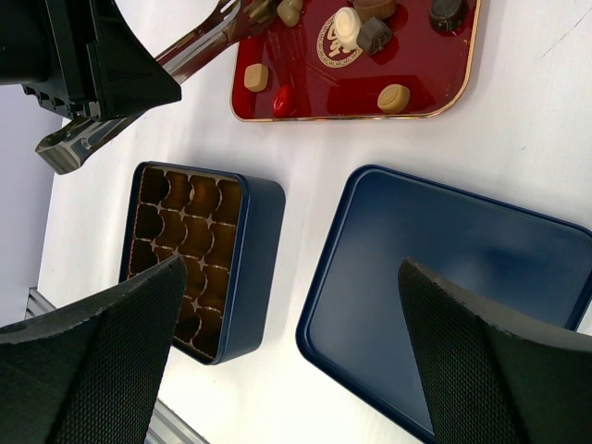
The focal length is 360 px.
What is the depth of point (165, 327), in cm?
12.5
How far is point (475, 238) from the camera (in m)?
0.263
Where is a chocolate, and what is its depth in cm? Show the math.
Location: (375, 34)
Edges: (362, 27), (385, 45)
Apparent size = sqrt((385 - 362)^2 + (45 - 27)^2) = 29 px
Actual size ≈ 2.4 cm
Depth = focal length * actual size / apparent size = 360 * 2.4 / 29 = 29.8 cm
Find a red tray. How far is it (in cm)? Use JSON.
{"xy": [338, 85], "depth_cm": 33.4}
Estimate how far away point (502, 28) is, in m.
0.260
